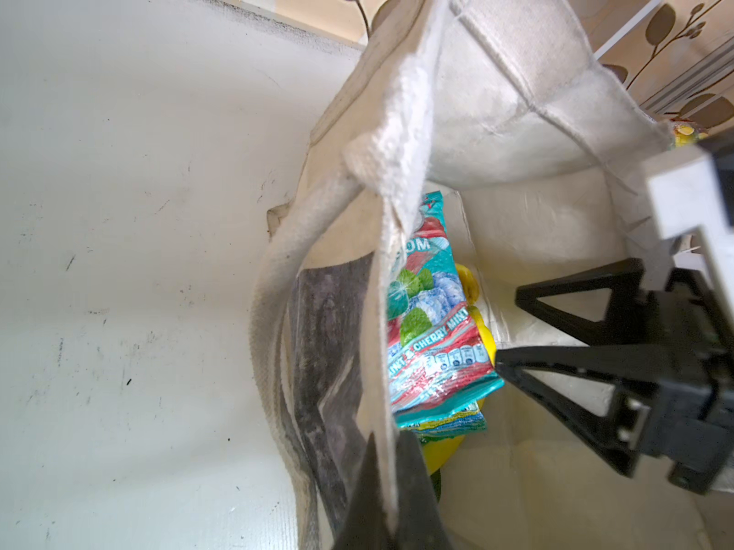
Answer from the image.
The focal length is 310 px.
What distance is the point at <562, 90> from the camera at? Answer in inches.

Somewhere near 5.4 in.

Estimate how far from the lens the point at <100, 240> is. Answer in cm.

Roughly 29.5 cm from the viewpoint.

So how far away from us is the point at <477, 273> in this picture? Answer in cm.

Around 30.0 cm.

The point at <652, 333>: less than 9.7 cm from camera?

no

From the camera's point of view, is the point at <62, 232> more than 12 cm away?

yes

